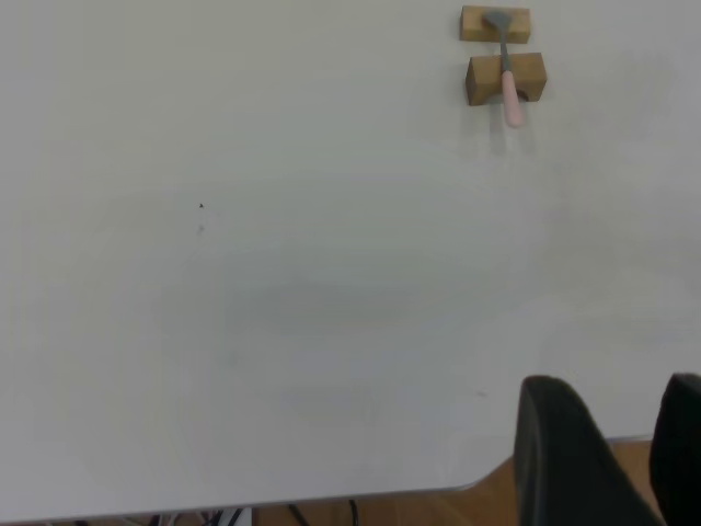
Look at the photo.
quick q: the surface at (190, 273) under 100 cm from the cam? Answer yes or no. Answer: Yes.
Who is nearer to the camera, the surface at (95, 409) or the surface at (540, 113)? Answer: The surface at (95, 409).
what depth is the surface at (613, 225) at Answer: 54.1 cm.
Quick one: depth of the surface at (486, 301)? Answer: 51.2 cm.
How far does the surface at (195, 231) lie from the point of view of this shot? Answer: 54.0 cm.
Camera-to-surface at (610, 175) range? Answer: 56.1 cm.
